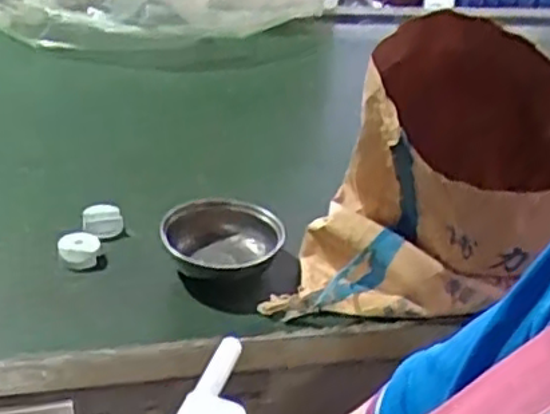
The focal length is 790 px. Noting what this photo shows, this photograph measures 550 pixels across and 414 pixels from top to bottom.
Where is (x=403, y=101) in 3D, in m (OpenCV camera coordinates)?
(0.146, -0.120, 0.903)

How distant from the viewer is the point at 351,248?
90.8 centimetres

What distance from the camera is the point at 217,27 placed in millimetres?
1577

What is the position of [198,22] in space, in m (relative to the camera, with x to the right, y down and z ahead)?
(-0.149, -0.360, 1.557)

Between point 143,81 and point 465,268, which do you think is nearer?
point 465,268

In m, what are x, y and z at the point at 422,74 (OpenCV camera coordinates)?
(0.165, -0.149, 0.893)

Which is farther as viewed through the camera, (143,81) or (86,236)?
(143,81)

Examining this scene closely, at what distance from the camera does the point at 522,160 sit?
2.995ft

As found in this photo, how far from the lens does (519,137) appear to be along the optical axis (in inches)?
35.81

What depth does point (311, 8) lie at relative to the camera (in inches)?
66.38

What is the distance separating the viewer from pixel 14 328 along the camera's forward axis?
0.832m

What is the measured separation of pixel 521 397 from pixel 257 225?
30.03 inches

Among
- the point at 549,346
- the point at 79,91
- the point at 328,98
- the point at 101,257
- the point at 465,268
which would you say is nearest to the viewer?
the point at 549,346

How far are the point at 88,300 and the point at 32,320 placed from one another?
0.229 ft

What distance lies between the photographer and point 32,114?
1407mm

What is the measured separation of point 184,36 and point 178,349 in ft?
2.816

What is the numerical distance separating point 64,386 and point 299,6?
1107 millimetres

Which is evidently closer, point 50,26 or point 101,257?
point 101,257

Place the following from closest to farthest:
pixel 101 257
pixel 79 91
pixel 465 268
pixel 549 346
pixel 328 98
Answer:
1. pixel 549 346
2. pixel 465 268
3. pixel 101 257
4. pixel 79 91
5. pixel 328 98

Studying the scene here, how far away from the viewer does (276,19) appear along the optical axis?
5.318 feet

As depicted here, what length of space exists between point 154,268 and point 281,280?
156 mm

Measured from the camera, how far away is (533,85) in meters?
0.886

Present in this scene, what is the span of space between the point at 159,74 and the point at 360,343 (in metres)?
0.798
